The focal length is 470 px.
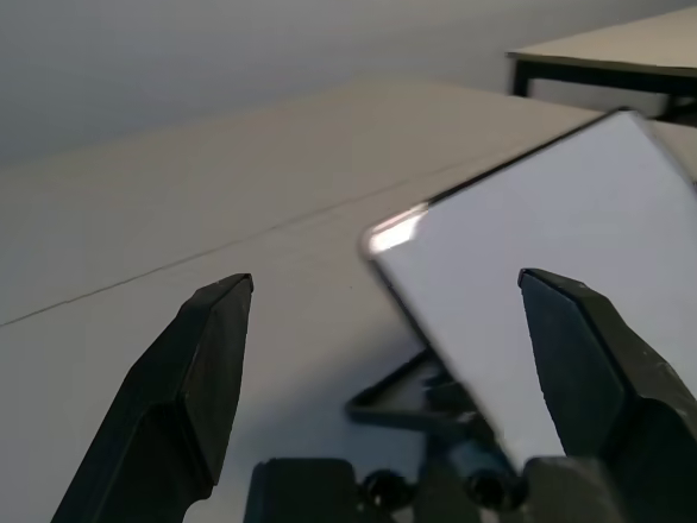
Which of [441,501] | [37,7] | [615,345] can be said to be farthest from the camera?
[37,7]

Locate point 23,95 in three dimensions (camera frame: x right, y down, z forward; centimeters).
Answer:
(-50.3, -25.7, 72.9)

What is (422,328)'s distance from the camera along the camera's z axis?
0.703 ft

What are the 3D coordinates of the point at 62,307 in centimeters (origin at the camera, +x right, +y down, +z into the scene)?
(-25.5, 4.1, 41.7)

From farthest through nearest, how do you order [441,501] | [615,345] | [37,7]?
[37,7], [615,345], [441,501]

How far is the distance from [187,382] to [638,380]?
0.074m

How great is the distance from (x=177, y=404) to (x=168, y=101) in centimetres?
88.7

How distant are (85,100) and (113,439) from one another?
0.864 metres

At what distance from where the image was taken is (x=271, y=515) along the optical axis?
0.174 feet

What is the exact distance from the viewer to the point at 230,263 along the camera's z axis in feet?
1.473

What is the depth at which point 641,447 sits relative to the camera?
73 mm

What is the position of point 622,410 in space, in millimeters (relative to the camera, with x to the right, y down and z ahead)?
(43, 24, 73)

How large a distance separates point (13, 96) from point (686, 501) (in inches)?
35.89

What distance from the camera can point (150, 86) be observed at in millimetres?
825

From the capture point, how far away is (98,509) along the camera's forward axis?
0.060 meters

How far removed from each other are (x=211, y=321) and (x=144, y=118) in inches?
33.80

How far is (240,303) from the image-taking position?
0.111 metres

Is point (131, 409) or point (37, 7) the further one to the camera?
point (37, 7)

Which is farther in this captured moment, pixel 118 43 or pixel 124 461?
pixel 118 43

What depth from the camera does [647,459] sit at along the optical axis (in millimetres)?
72

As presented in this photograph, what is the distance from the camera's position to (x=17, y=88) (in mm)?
722
